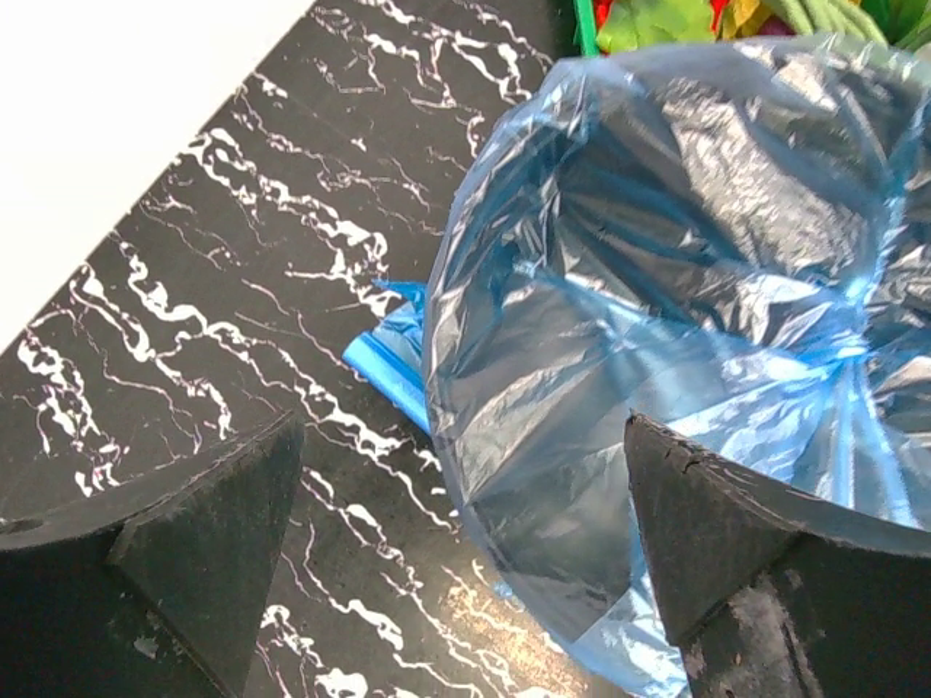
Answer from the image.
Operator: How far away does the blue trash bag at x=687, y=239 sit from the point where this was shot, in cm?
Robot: 21.5 centimeters.
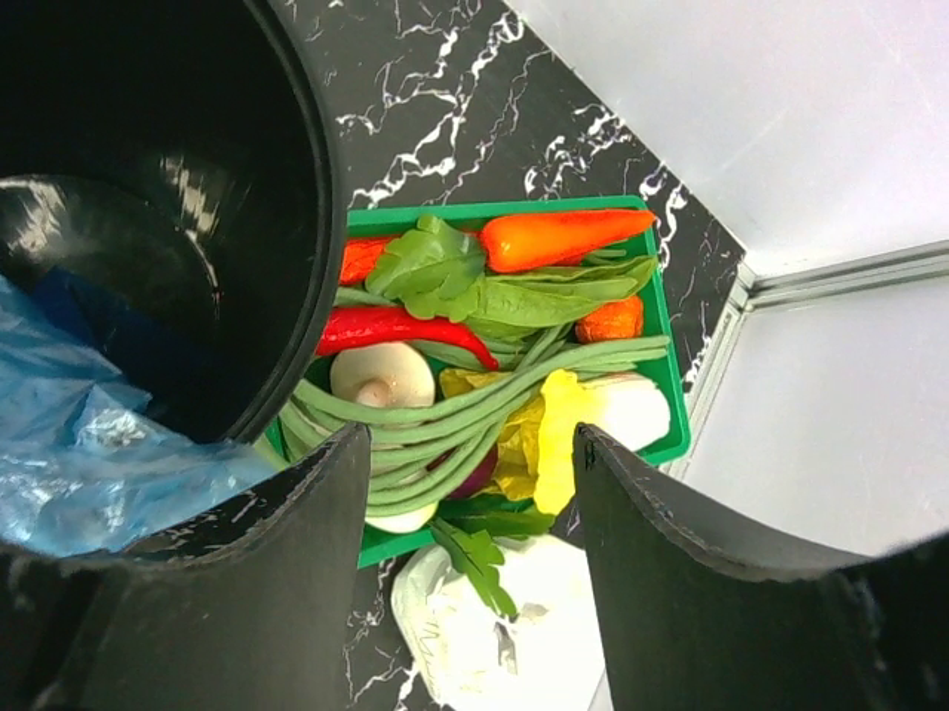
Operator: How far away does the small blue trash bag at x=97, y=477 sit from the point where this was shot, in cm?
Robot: 13.7 centimeters.
